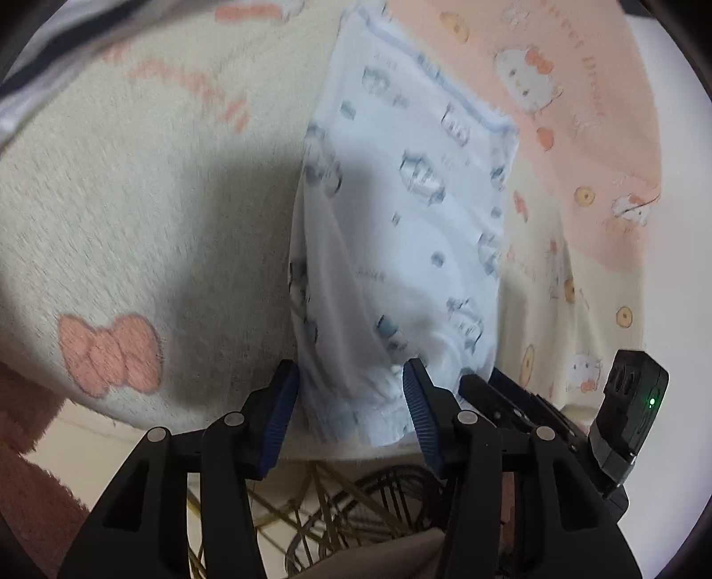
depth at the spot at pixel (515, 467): 68 millimeters
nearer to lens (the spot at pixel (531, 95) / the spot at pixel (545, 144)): the spot at pixel (531, 95)
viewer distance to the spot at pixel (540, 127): 420 millimeters
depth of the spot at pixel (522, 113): 402 millimeters
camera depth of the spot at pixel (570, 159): 456 millimeters
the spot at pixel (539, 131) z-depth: 427 millimeters
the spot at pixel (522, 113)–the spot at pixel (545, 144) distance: 105 millimeters
